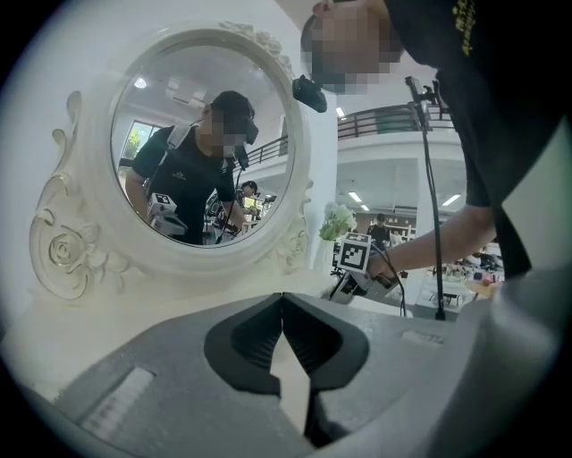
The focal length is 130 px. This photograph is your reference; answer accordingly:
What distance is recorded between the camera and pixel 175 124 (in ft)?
0.587

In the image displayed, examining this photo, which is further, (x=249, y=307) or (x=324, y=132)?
(x=324, y=132)

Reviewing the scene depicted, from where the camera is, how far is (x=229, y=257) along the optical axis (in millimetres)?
255

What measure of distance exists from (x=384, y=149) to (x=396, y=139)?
1.059 ft

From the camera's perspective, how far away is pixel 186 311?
0.602ft

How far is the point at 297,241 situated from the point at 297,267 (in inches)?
3.68

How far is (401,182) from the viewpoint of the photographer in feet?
9.122

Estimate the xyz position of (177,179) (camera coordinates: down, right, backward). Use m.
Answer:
(-0.091, -0.201, -0.204)

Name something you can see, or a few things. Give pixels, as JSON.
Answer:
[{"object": "oval mirror", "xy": [201, 143]}]

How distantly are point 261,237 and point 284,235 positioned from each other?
0.085 metres

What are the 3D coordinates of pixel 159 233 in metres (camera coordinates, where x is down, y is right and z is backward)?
(0.009, -0.218, -0.184)

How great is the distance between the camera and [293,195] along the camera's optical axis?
0.405 metres

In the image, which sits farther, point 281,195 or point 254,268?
point 281,195

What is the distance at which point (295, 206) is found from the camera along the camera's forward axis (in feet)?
1.333

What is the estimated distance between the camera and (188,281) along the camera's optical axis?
0.200 m

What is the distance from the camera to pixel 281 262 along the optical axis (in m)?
0.395

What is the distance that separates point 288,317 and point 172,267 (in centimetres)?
20.3
